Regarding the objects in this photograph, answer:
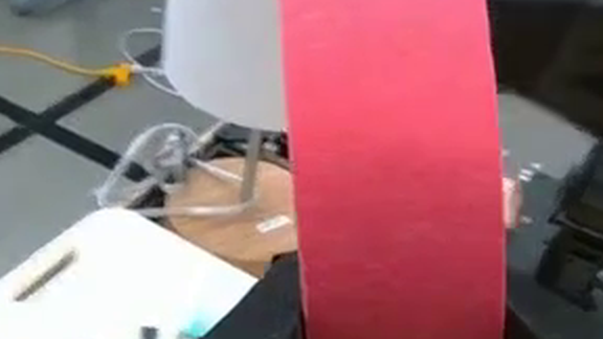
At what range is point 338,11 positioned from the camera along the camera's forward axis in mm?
81

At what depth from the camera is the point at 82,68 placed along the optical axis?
239.9 centimetres

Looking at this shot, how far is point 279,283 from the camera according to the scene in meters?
0.095

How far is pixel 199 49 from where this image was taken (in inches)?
18.37

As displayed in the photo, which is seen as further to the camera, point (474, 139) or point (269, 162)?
point (269, 162)

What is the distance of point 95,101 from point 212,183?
173.8 cm

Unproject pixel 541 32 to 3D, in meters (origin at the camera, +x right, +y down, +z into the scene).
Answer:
(0.047, -0.027, 0.130)

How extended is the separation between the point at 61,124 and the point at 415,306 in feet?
7.166

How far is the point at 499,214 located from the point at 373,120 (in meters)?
0.019

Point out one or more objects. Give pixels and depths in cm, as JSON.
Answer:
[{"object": "white bin", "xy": [112, 317], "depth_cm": 52.6}]

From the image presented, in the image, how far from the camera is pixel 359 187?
79 millimetres

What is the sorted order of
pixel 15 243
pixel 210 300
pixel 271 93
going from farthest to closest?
pixel 15 243, pixel 210 300, pixel 271 93

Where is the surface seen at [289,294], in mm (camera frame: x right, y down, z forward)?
(-1, 17, 90)

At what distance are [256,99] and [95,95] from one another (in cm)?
193.9

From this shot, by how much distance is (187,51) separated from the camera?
475 millimetres

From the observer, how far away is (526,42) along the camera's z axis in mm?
132

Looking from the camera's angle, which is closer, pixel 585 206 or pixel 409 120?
pixel 409 120

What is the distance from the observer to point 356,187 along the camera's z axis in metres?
0.079
